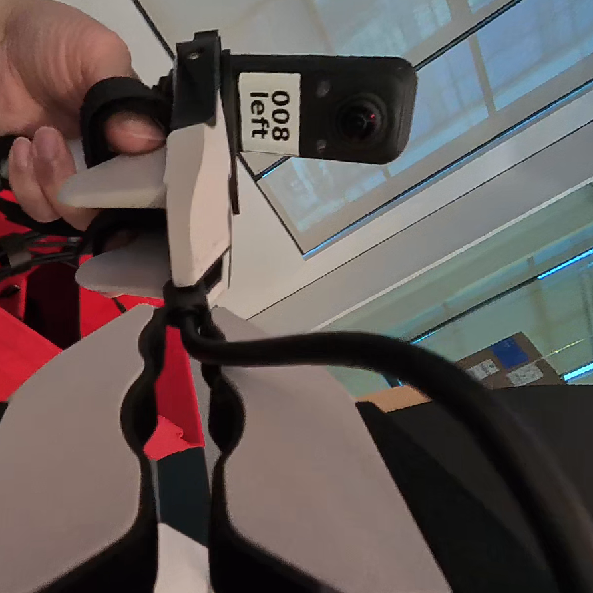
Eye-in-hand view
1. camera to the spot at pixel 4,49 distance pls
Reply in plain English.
The camera is 8.8 inches from the spot at pixel 4,49.
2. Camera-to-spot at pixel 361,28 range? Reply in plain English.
Looks like 121.0 inches.
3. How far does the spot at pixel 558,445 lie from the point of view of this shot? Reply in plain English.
20.6 inches.
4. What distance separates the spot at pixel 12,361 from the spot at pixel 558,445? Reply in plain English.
I get 18.5 inches.
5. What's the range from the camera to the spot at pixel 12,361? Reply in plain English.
About 13.6 inches from the camera.
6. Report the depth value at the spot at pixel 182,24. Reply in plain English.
Depth: 108.6 inches.
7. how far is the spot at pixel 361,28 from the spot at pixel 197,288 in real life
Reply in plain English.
Roughly 127.7 inches in a straight line.
